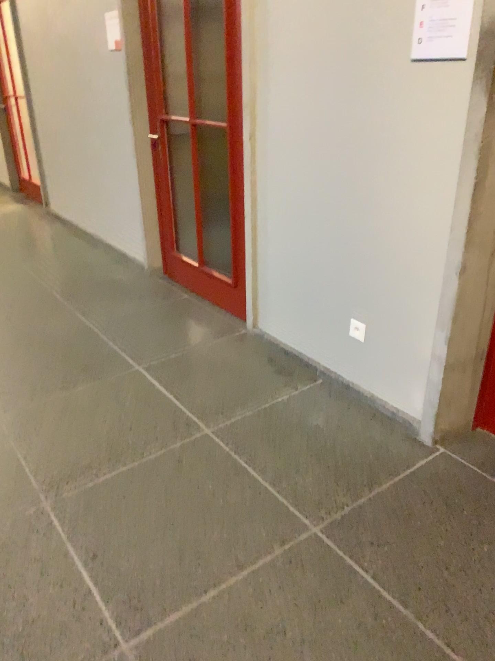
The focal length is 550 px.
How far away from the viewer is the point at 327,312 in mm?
2568

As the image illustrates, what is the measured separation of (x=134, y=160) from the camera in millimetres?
3762

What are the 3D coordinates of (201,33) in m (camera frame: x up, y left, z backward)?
(2.31, 0.36, -4.36)

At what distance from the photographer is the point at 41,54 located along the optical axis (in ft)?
15.6

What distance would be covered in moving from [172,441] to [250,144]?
1451mm

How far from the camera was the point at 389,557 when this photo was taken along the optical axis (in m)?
1.72

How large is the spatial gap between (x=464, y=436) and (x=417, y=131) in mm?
1214

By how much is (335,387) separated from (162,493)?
39.5 inches

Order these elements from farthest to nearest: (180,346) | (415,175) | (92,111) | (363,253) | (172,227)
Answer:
1. (92,111)
2. (172,227)
3. (180,346)
4. (363,253)
5. (415,175)

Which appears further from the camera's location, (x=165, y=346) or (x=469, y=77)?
(x=165, y=346)

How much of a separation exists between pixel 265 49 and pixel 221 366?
1.51 meters

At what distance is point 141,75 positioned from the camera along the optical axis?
3.45 metres

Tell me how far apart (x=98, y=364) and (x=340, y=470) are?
4.68 feet

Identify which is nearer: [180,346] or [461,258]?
[461,258]

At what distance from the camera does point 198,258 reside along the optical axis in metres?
3.95

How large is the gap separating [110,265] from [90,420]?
2102 millimetres

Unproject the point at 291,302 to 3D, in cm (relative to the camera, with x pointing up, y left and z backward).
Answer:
(11, -23, -277)

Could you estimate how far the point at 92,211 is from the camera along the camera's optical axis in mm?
4797

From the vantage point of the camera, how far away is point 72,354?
299cm

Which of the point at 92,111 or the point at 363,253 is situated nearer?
the point at 363,253

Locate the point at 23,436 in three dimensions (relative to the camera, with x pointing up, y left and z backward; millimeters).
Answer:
(-481, 950, -2324)

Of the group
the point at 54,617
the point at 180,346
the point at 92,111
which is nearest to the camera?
the point at 54,617

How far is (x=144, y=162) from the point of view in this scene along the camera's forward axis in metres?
3.67
